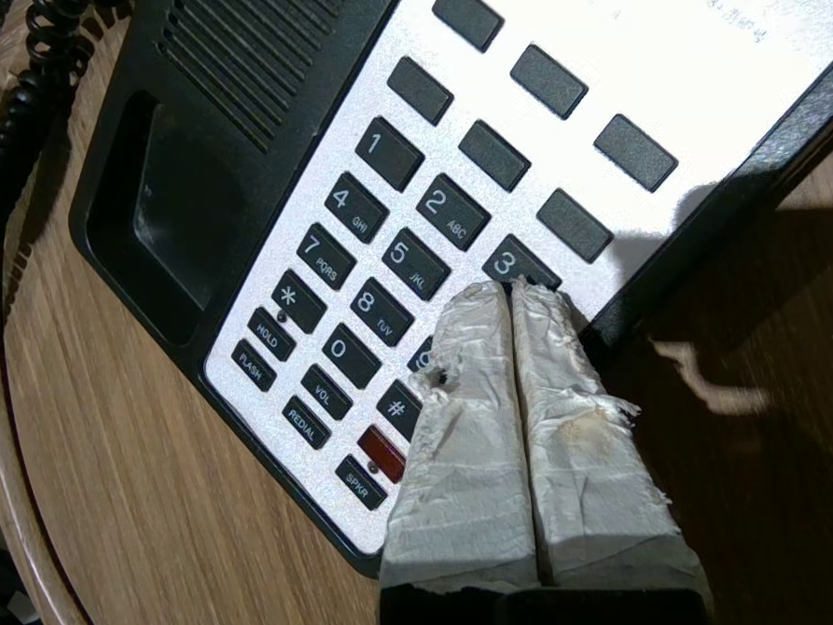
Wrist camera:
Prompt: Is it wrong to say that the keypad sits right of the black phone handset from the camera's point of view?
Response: no

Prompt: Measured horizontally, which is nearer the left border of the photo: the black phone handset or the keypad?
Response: the black phone handset

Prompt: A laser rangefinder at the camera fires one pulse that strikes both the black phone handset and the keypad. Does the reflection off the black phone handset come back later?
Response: yes

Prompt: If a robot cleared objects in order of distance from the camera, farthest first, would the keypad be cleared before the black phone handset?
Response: no

